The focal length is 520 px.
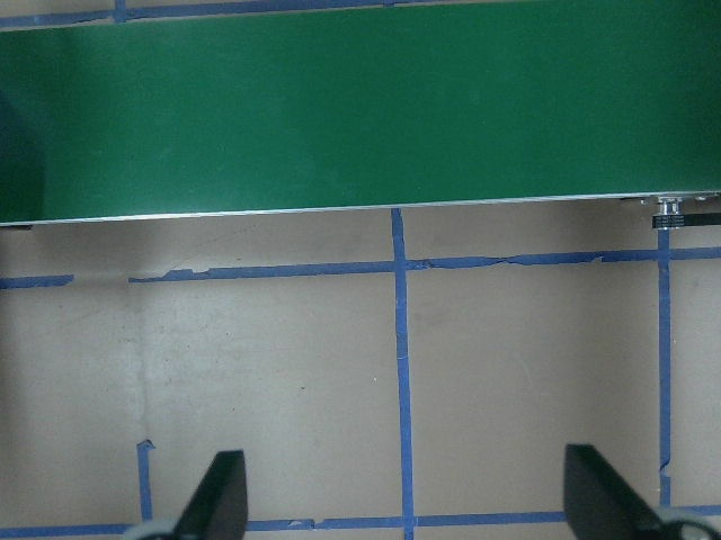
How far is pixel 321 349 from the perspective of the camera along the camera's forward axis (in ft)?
1.59

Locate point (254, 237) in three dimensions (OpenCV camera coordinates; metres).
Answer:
(-0.102, -0.029, 0.480)

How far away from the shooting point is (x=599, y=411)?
0.48 metres

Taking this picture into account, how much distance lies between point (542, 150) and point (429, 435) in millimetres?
273

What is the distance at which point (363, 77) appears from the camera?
40.0 cm

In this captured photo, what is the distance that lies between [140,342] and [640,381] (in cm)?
46.6

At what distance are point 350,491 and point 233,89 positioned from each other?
371 mm

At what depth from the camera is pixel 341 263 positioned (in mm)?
480

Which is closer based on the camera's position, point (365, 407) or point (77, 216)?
point (77, 216)

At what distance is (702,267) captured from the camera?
1.551 ft

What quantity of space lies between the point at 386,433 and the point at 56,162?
0.36 meters

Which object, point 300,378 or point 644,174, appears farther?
point 300,378

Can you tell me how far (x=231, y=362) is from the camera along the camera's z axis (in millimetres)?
487

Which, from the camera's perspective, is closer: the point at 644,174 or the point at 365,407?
the point at 644,174

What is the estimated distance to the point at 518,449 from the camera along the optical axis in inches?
19.13

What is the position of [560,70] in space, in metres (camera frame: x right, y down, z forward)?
(0.149, -0.152, 0.396)

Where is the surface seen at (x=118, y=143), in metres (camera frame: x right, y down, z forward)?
(-0.192, -0.098, 0.406)

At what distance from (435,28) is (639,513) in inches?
14.61

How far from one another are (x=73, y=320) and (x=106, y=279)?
0.05 metres

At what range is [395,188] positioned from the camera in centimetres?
40.0

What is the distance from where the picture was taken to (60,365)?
491 millimetres
